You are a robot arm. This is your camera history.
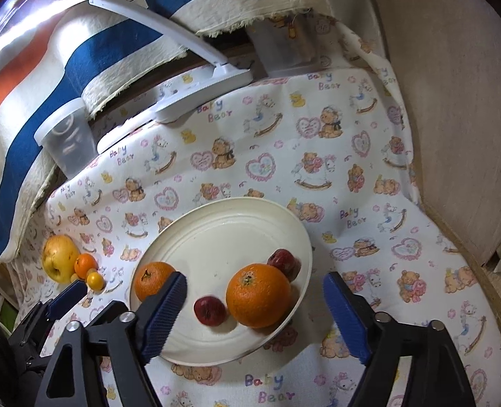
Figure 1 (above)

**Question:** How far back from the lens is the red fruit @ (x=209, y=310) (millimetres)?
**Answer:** 148

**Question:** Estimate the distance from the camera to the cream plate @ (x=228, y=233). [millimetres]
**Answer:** 241

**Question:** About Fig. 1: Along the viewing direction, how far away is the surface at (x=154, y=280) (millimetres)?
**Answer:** 175

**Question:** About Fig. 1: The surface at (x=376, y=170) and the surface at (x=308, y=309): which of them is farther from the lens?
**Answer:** surface at (x=376, y=170)

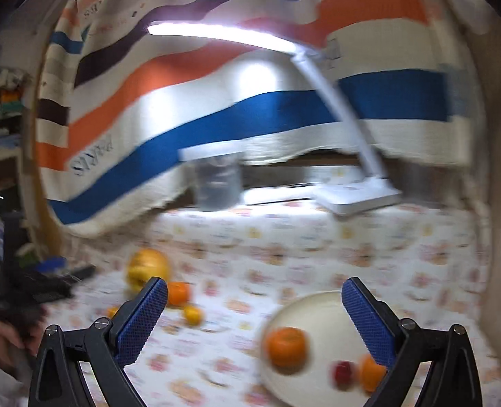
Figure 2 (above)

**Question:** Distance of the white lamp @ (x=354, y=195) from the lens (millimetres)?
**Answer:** 262

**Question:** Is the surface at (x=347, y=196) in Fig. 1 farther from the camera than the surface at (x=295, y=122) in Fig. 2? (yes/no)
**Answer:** no

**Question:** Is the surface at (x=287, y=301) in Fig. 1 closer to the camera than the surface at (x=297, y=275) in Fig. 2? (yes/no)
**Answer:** yes

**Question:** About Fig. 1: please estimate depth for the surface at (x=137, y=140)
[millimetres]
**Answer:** 226

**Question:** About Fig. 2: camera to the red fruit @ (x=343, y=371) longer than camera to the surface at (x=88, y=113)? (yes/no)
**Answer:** no

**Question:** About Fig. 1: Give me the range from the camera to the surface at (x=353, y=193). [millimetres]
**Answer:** 230

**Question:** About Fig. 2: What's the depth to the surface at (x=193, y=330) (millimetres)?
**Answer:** 256

